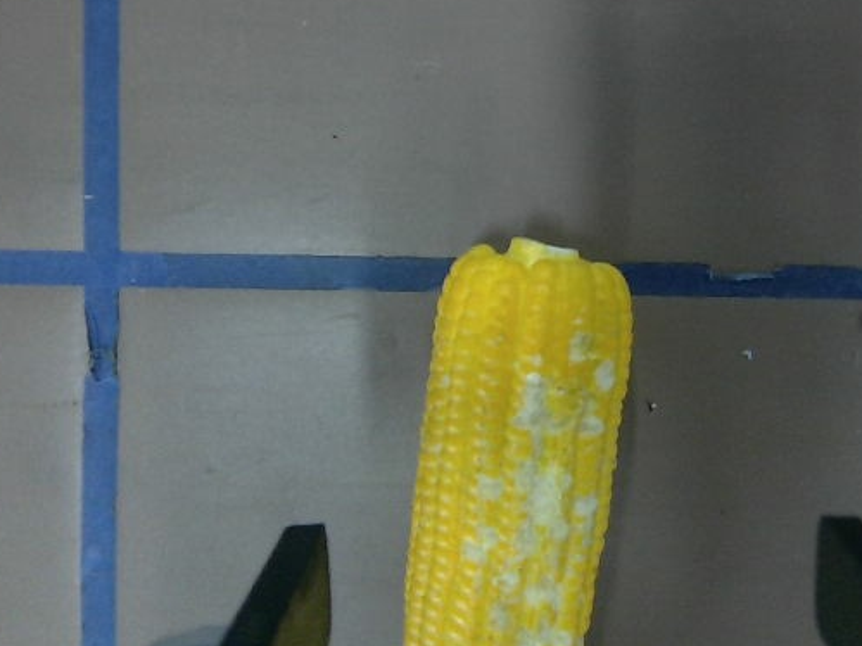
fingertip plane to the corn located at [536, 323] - 0.9 inches
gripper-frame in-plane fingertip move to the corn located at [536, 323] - 0.2 inches to the left, 1.6 inches up
